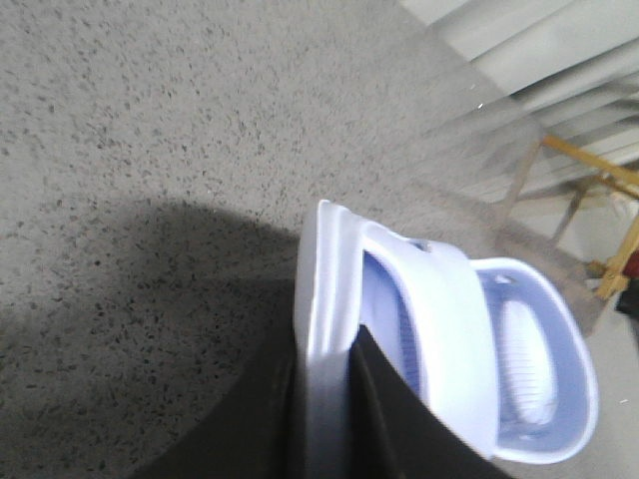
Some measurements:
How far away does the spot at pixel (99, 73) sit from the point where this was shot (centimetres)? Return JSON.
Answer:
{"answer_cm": 19.9}
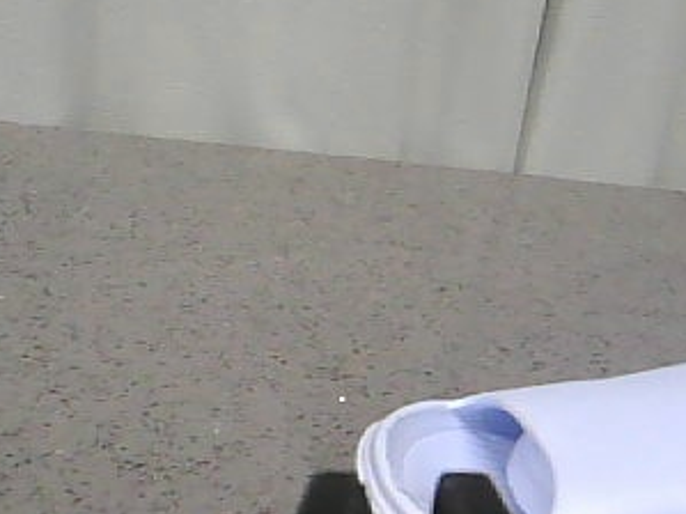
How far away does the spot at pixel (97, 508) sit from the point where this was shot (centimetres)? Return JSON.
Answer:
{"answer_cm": 34.1}
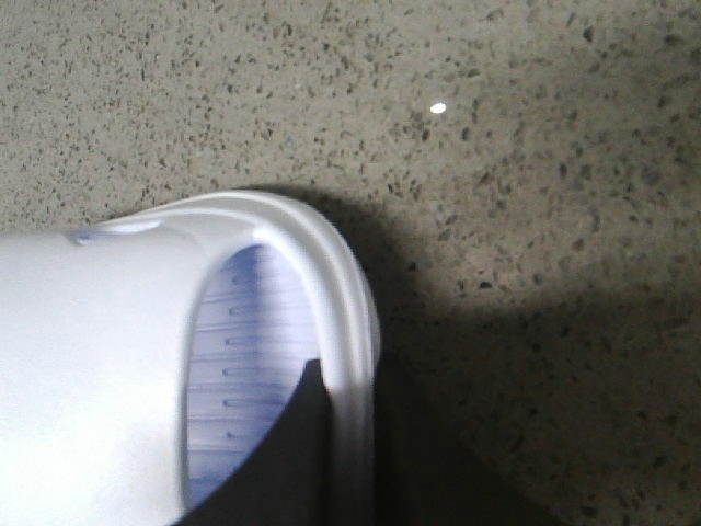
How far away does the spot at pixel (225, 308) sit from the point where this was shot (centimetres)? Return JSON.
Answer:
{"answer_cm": 14.7}
